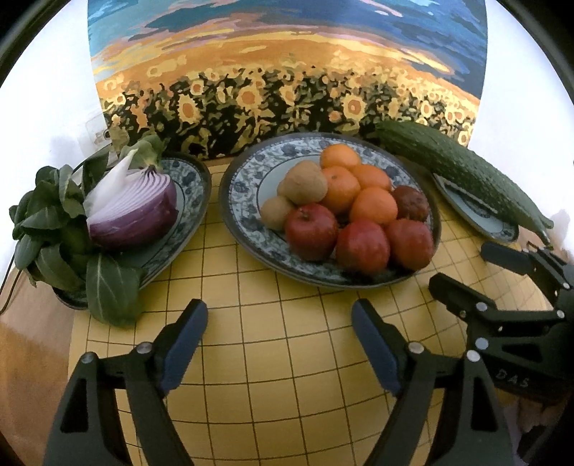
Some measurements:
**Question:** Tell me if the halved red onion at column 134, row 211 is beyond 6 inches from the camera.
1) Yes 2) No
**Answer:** 2

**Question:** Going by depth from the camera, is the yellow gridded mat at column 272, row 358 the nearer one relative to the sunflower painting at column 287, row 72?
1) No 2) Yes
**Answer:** 2

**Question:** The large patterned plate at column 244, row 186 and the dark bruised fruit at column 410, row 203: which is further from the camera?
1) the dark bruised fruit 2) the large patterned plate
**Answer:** 2

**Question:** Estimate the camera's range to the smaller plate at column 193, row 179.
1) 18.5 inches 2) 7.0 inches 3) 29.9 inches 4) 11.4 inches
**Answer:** 2

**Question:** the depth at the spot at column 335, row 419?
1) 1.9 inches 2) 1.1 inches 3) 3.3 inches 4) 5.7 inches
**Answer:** 3

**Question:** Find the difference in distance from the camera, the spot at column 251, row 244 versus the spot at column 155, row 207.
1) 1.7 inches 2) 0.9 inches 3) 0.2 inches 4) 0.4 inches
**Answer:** 2

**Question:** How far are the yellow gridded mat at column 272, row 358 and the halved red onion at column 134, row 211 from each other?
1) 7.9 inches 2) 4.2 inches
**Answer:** 2

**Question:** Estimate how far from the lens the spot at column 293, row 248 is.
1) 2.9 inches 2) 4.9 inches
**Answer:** 2

